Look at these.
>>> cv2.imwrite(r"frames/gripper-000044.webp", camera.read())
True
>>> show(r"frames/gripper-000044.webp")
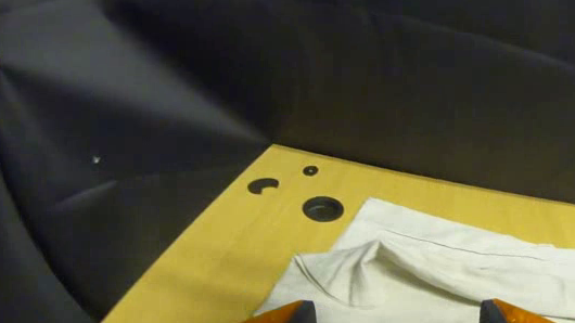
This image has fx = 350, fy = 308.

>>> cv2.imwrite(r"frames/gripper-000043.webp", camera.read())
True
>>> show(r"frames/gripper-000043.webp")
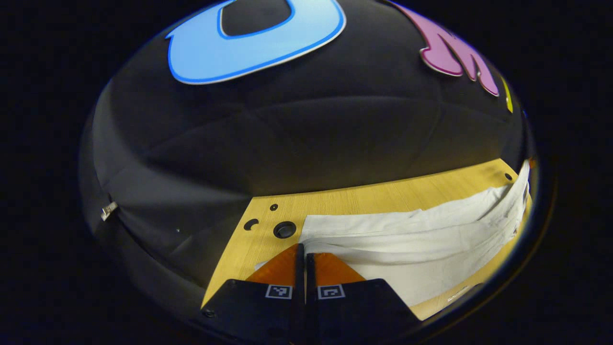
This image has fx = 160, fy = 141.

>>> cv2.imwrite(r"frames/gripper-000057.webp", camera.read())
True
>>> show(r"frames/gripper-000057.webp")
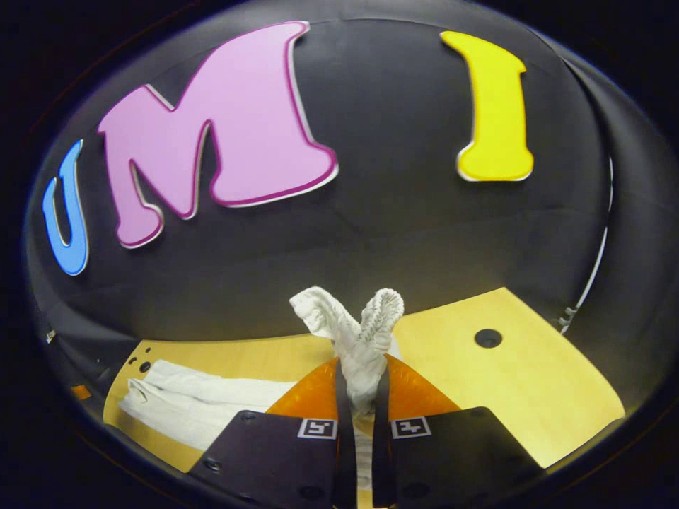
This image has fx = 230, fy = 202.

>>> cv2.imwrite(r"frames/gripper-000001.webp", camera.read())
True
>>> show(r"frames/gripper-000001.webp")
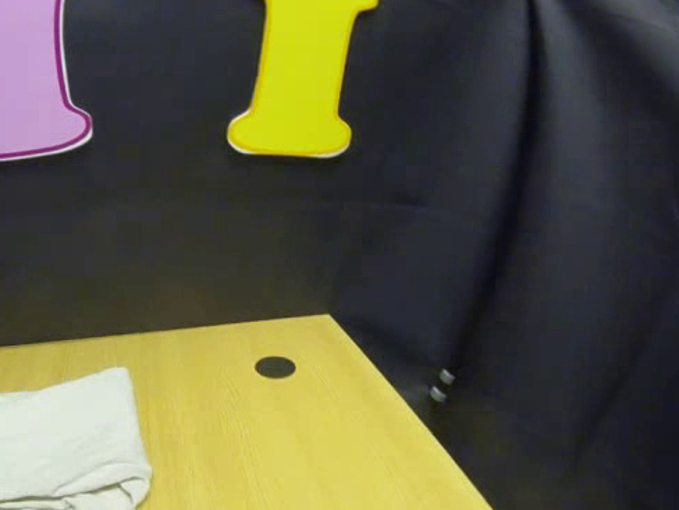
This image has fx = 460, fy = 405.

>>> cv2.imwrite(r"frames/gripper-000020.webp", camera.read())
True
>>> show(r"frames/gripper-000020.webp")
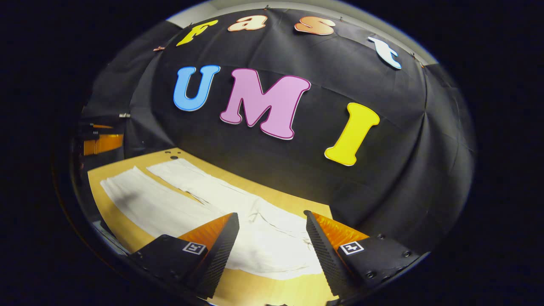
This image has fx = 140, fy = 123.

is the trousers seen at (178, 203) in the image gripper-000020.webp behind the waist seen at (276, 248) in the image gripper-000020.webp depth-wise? Yes
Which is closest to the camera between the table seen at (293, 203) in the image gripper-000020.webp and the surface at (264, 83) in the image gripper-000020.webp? The surface at (264, 83) in the image gripper-000020.webp sits closer.
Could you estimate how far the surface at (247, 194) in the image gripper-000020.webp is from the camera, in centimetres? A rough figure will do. Roughly 59 centimetres from the viewpoint.
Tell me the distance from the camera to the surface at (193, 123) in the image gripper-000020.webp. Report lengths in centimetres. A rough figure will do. 65 centimetres.
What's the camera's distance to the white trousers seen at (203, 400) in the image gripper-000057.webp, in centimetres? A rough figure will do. It's 30 centimetres away.
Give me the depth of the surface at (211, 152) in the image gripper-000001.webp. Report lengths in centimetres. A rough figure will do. The depth is 51 centimetres.
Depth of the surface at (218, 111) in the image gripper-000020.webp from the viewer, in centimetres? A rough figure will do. Somewhere near 59 centimetres.
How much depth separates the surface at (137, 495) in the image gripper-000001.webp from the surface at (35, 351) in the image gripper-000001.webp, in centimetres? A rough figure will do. Around 22 centimetres, I think.
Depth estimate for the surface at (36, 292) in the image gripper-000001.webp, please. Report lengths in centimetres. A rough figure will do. Approximately 51 centimetres.
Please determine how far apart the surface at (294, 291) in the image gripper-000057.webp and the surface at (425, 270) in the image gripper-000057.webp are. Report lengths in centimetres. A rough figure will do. I'd say 22 centimetres.
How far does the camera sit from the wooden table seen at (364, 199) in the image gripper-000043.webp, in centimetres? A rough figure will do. Roughly 35 centimetres from the viewpoint.
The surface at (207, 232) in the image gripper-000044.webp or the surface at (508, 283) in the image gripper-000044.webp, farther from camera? The farther one is the surface at (207, 232) in the image gripper-000044.webp.
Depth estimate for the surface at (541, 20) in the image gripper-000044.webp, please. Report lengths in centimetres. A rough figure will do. 25 centimetres or so.
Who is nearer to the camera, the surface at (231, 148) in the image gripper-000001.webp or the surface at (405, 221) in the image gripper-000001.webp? The nearer one is the surface at (231, 148) in the image gripper-000001.webp.
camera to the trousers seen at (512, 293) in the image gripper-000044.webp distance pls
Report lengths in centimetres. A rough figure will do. 28 centimetres, roughly.
